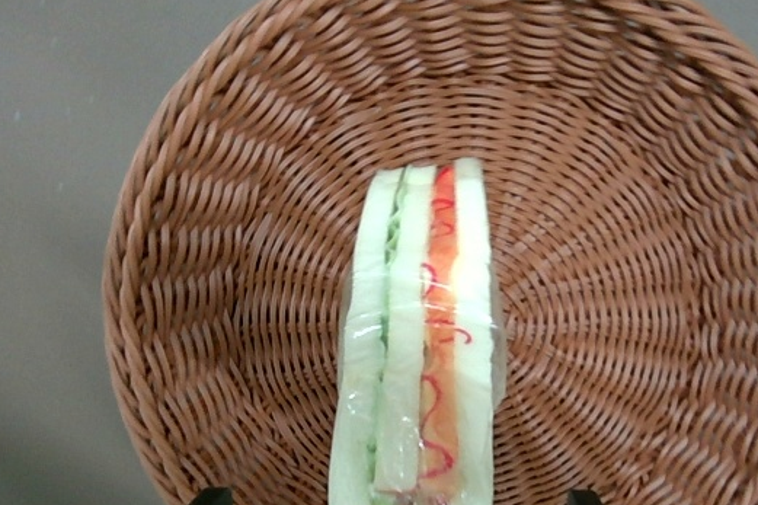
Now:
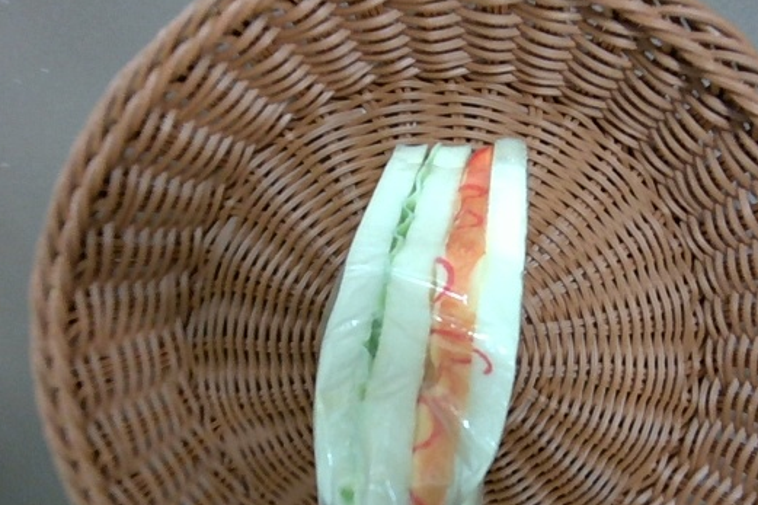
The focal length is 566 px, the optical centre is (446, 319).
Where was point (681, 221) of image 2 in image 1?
[670, 183]
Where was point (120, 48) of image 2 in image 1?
[156, 74]
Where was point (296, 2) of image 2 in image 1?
[317, 16]
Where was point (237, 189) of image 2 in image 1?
[271, 188]
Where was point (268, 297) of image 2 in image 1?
[305, 283]
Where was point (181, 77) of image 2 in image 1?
[222, 91]
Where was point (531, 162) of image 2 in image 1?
[531, 143]
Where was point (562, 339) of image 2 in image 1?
[572, 297]
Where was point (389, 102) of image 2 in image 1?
[400, 99]
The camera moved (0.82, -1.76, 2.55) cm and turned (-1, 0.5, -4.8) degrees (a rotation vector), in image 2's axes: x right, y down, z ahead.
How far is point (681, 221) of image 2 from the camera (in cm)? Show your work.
Same point in image 1: (670, 183)
Lens distortion: small
With the camera's turn undone = (670, 183) rotated by (1, -0.5, 4.8) degrees = (676, 192)
Shift in y = 192 - 221 = -29 px
Pixels from centre = 192 - 319 = -127 px
Depth = (focal length · move down - pixels from centre · move ahead) / shift = (566 · (-1.76) - (-127) · 2.55) / (-29) = (-996.16 - (-323.85)) / (-29) = -672.31 / (-29) = 23.2 cm
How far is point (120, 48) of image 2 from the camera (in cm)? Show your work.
Same point in image 1: (156, 74)
Lens distortion: small
With the camera's turn undone = (156, 74) rotated by (1, -0.5, 4.8) degrees = (170, 37)
Shift in x = 170 - 120 = 50 px
Pixels from centre = 170 - 446 = -276 px
Depth = (focal length · move right - pixels from centre · move ahead) / shift = (566 · 0.82 - (-276) · 2.55) / 50 = (464.12 - (-703.8)) / 50 = 1167.92 / 50 = 23.4 cm
